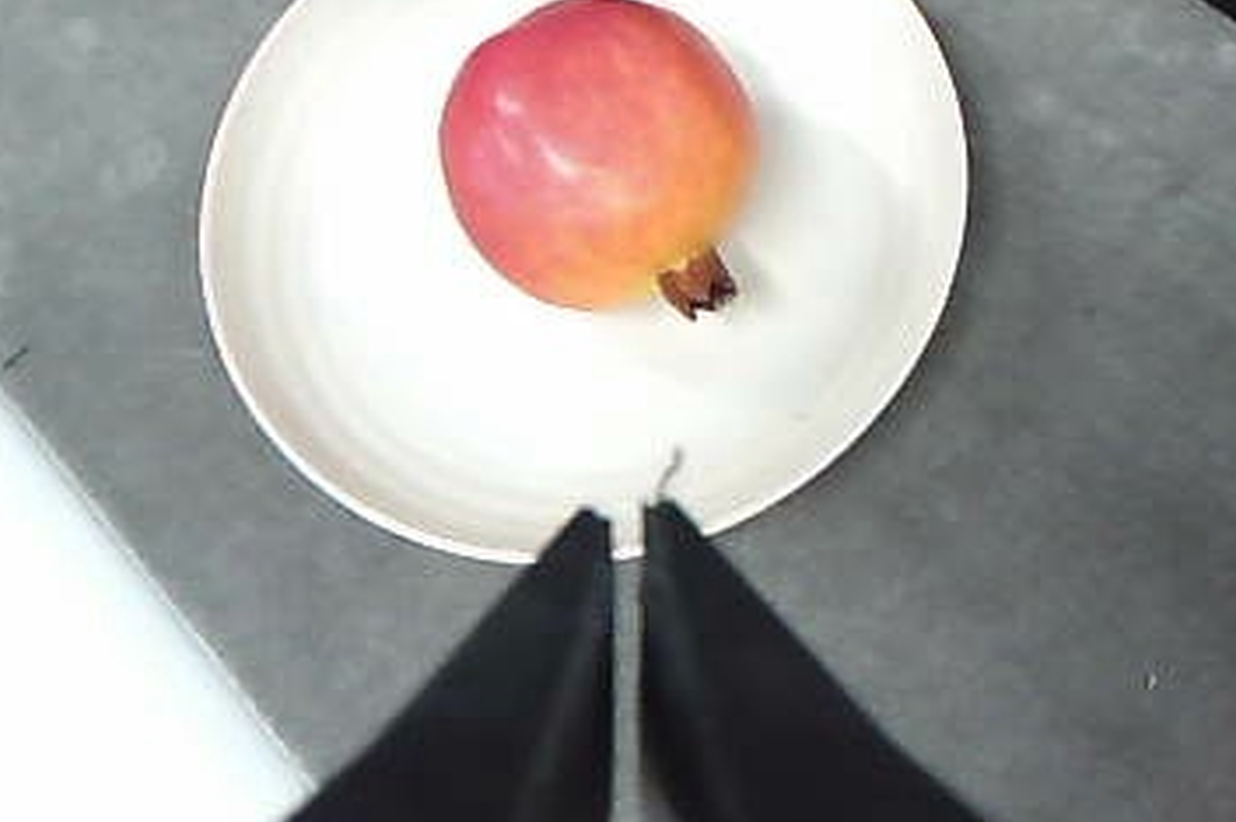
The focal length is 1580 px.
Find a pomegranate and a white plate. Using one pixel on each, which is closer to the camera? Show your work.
Pomegranate: pixel (596, 134), depth: about 37.1 cm
White plate: pixel (463, 411), depth: about 40.9 cm
Comparison: 37.1 < 40.9
Answer: pomegranate
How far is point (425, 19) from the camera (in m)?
0.455
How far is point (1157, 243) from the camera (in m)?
0.408
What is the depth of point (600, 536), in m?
0.118
